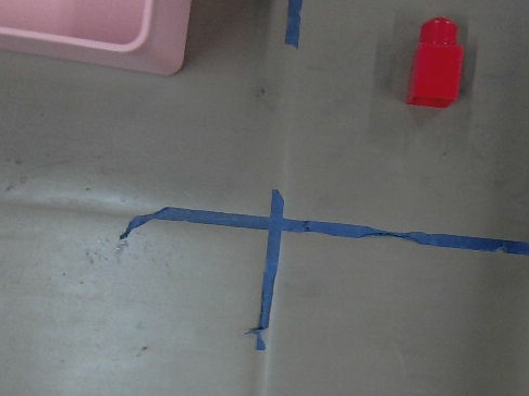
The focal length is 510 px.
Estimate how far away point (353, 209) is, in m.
0.393
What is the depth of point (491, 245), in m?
0.396
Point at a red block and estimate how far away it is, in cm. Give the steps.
Pixel: (435, 75)
Opposite edges: (415, 58), (461, 66)
Span in pixels = √((461 − 415)² + (66 − 58)²) = 47 px
Actual span ≈ 3.2 cm
Depth = focal length × actual span ÷ span in pixels = 510 × 3.2 ÷ 47 = 34.7 cm
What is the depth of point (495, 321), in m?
0.403
